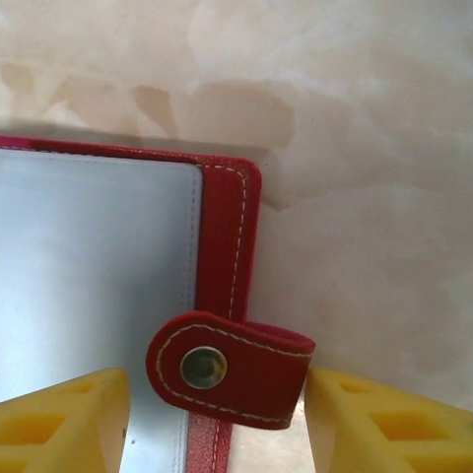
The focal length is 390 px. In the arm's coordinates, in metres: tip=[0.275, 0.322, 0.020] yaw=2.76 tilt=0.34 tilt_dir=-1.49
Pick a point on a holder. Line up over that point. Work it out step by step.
Holder: pixel (220, 227)
Going straight down, the gripper lands at: (217, 387)
Gap right in the image ≈ -0.001 m
Gap up in the image ≈ 0.037 m
Image right, in the arm's axes = (cos(yaw), sin(yaw)) = (cos(2.76), sin(2.76)) = (-0.928, 0.372)
Image up, in the arm's axes = (-sin(yaw), cos(yaw)) = (-0.372, -0.928)
Move = gap right * image right + gap up * image up = -0.001 * (-0.928, 0.372) + 0.037 * (-0.372, -0.928) = (-0.013, -0.035) m
Target = tip + move = (0.275, 0.322) + (-0.013, -0.035) = (0.262, 0.287) m
Length of the move = sqrt((-0.013)^2 + (-0.035)^2) = 0.037 m
Lined up already (within 0.02 m)? 0.037 >= 0.02, so no
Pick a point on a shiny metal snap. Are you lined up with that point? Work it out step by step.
Shiny metal snap: pixel (203, 368)
Going straight down, the gripper lands at: (217, 387)
Gap right in the image ≈ -0.002 m
Gap up in the image ≈ 0.008 m
Image right, in the arm's axes = (cos(yaw), sin(yaw)) = (cos(2.76), sin(2.76)) = (-0.928, 0.372)
Image up, in the arm's axes = (-sin(yaw), cos(yaw)) = (-0.372, -0.928)
Move = gap right * image right + gap up * image up = -0.002 * (-0.928, 0.372) + 0.008 * (-0.372, -0.928) = (-0.001, -0.008) m
Target = tip + move = (0.275, 0.322) + (-0.001, -0.008) = (0.274, 0.314) m
Length of the move = sqrt((-0.001)^2 + (-0.008)^2) = 0.008 m
Lined up (within 0.02 m)? 0.008 < 0.02, so yes
